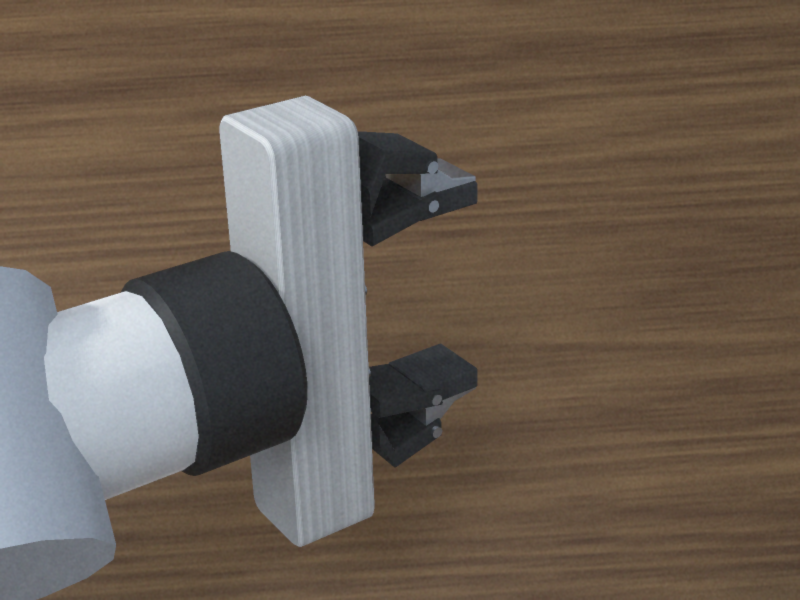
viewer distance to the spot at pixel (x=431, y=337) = 70 centimetres
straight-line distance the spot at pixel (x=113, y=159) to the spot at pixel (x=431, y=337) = 20 centimetres
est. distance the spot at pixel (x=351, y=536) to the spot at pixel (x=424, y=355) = 15 centimetres
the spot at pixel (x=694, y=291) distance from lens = 72 centimetres
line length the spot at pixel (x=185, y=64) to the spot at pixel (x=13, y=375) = 37 centimetres
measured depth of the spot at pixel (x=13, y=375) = 42 centimetres
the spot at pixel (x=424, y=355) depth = 55 centimetres
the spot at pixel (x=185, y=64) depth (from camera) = 76 centimetres
